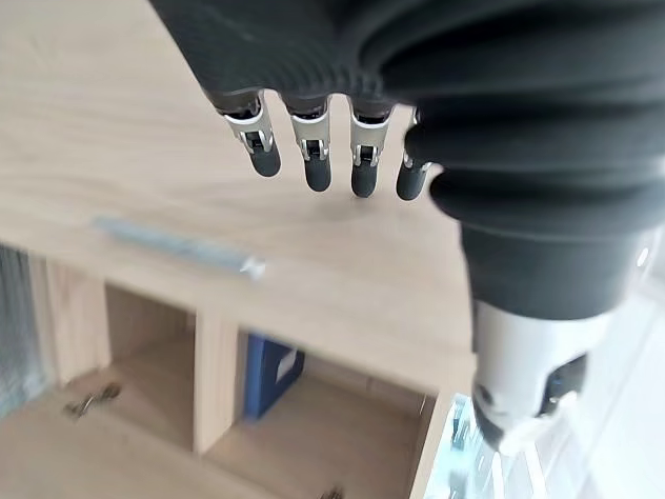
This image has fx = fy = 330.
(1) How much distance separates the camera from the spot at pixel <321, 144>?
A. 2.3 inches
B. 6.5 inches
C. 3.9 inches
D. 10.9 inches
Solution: B. 6.5 inches
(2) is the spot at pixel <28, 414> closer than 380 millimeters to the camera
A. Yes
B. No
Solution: B. No
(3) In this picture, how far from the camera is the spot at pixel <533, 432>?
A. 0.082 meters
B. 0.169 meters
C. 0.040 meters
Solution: A. 0.082 meters
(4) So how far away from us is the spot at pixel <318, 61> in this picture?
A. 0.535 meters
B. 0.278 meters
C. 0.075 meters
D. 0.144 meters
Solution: C. 0.075 meters
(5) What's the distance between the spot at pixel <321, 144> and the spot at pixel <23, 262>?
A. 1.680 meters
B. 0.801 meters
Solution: B. 0.801 meters
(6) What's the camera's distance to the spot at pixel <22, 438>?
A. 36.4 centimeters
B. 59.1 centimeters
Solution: B. 59.1 centimeters
